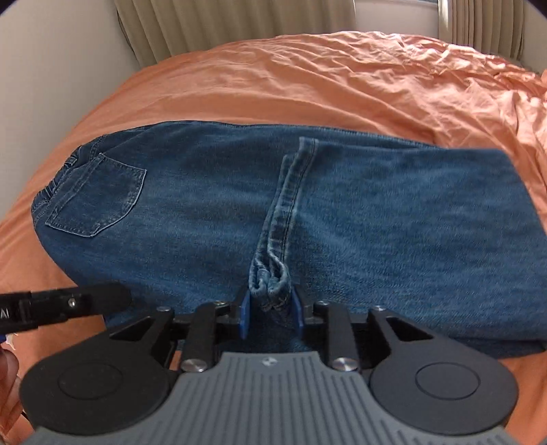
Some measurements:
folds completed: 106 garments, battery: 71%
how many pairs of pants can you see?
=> just one pair
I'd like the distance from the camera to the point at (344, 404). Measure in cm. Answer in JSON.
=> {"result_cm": 4.2}
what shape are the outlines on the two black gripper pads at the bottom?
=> they're oval.
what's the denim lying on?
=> on a peachy orange sheet
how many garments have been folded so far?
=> 106 garments have been folded so far.
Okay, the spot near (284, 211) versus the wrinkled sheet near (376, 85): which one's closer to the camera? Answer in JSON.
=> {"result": "spot near (284, 211)"}
